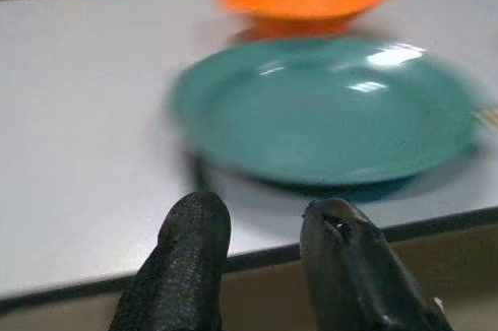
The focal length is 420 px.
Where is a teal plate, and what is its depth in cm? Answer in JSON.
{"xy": [328, 113], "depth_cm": 34.0}
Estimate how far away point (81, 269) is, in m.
0.24
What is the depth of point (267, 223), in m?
0.25
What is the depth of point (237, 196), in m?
0.27
